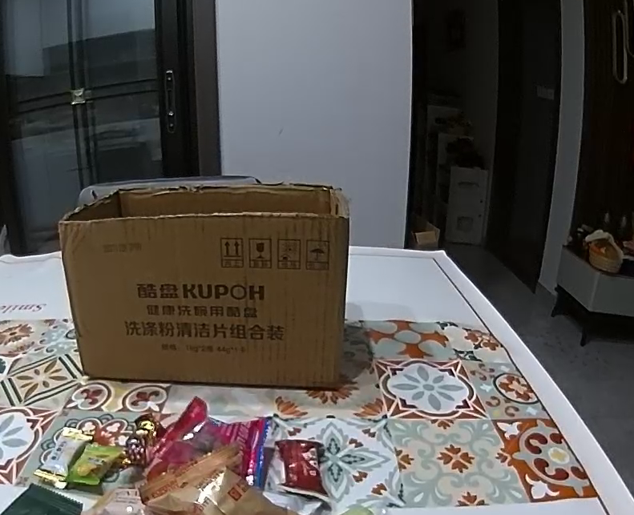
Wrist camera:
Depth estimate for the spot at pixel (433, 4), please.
395.5 cm.

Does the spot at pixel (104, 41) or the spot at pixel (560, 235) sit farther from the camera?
The spot at pixel (560, 235).

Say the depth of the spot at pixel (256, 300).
37.7 cm.

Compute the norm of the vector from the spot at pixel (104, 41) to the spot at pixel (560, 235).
235.1 cm.

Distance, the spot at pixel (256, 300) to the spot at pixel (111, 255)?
12.0 cm.

